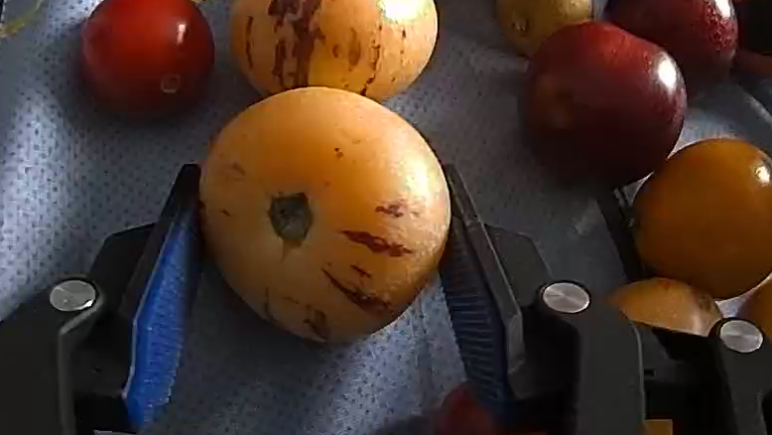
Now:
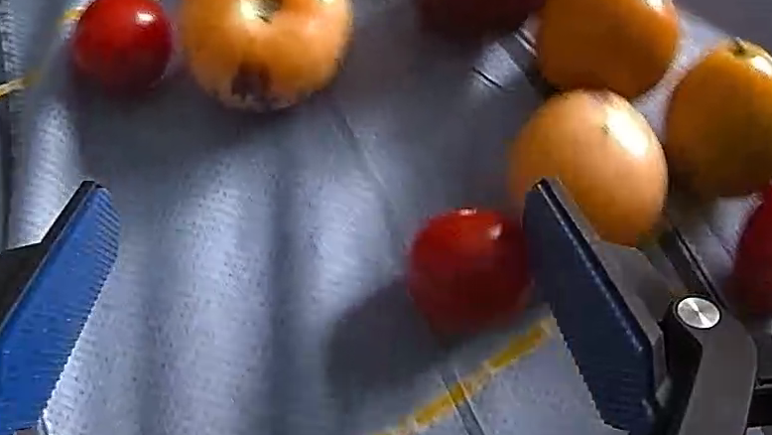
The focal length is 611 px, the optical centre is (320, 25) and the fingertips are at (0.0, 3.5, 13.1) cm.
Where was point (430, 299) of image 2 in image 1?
out of view
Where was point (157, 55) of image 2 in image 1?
[188, 75]
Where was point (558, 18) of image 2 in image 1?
[675, 189]
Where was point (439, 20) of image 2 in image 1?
[548, 148]
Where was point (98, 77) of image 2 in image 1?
[111, 88]
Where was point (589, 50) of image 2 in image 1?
[695, 234]
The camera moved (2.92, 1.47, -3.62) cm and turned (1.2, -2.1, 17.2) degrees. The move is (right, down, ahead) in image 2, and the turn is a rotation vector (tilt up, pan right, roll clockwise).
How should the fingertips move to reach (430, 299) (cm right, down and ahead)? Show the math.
Same point in image 1: out of view, so can't triangulate
Estimated depth ≈ 11.7 cm
Right of the camera ≈ 2.3 cm
Down from the camera ≈ 5.7 cm
From the fingertips = (right, down, depth) − fingertips = (2.3, 5.7, 11.7) − (0.0, 3.5, 13.1) = (2.3, 2.2, -1.4) cm
Between the fingers? maybe
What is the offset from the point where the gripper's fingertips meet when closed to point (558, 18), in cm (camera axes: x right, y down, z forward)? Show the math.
Same point in image 1: (675, 189)
Lens distortion: too large to triangulate
Estimated depth ≈ 15.1 cm
Right of the camera ≈ 6.2 cm
Down from the camera ≈ -0.2 cm
From the fingertips = (right, down, depth) − fingertips = (6.2, -0.2, 15.1) − (0.0, 3.5, 13.1) = (6.2, -3.7, 2.0) cm
Between the fingers? no
